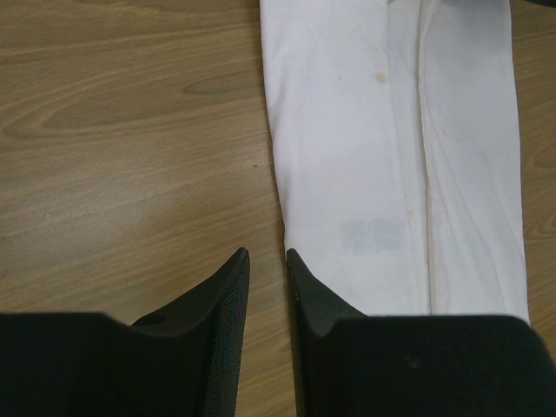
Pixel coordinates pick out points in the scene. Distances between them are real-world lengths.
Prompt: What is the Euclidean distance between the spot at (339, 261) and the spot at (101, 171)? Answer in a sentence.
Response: The spot at (101, 171) lies at a distance from the spot at (339, 261) of about 193 mm.

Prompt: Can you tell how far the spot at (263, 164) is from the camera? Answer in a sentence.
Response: The distance from the camera to the spot at (263, 164) is 269 mm.

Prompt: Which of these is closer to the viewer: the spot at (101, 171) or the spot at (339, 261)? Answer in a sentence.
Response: The nearer to the camera, of the spot at (101, 171) and the spot at (339, 261), is the spot at (101, 171).

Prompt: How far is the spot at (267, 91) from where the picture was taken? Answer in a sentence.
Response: The distance from the camera to the spot at (267, 91) comes out to 262 mm.

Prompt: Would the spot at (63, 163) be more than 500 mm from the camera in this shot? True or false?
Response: False

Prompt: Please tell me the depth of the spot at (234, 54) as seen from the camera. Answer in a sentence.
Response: The z-distance from the camera to the spot at (234, 54) is 261 mm.

